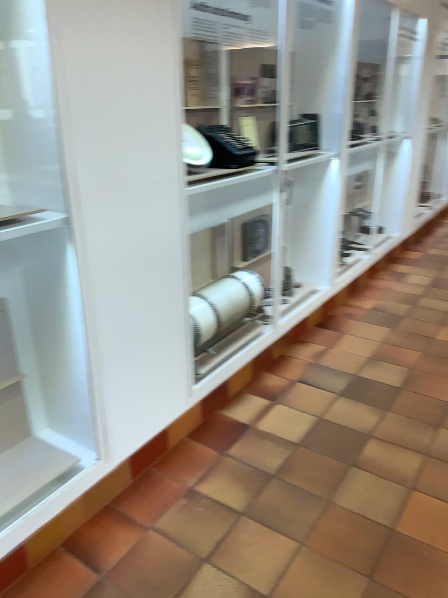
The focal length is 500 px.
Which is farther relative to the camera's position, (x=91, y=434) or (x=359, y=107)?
(x=359, y=107)

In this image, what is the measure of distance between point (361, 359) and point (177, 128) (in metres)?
1.85

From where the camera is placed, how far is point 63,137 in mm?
1586

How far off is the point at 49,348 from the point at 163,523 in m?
0.80

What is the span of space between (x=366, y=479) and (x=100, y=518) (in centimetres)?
109

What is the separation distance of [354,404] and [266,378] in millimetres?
513

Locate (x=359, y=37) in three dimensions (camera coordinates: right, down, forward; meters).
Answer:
(0.85, -1.59, 3.09)

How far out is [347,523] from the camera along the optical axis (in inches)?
73.1

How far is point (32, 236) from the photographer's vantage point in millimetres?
1776

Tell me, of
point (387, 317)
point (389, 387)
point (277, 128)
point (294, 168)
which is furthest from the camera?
point (387, 317)

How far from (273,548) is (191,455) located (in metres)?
0.60

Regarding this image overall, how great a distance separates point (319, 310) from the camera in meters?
3.69

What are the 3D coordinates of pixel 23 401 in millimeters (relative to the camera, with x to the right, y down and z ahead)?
(-815, 446, 2023)

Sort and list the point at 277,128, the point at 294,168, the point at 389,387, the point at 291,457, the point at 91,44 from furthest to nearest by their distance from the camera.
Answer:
1. the point at 294,168
2. the point at 277,128
3. the point at 389,387
4. the point at 291,457
5. the point at 91,44

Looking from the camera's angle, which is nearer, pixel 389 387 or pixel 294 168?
pixel 389 387

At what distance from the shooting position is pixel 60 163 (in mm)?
1603

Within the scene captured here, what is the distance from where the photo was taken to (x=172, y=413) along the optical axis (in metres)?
2.28

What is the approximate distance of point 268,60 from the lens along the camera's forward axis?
10.8 feet

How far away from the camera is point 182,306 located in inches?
84.6

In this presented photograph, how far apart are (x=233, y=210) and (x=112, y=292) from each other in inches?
53.3

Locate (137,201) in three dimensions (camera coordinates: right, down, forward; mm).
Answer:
(-320, -342, 1856)

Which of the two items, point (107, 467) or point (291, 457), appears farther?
point (291, 457)

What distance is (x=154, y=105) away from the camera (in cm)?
179
